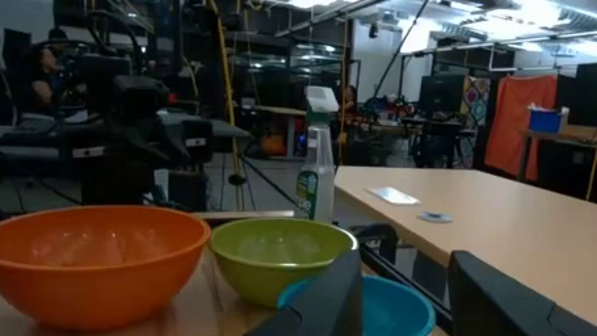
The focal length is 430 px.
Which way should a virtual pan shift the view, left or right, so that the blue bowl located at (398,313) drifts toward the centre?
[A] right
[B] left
[A]
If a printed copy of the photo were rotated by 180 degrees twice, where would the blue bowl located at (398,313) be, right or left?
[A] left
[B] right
[B]
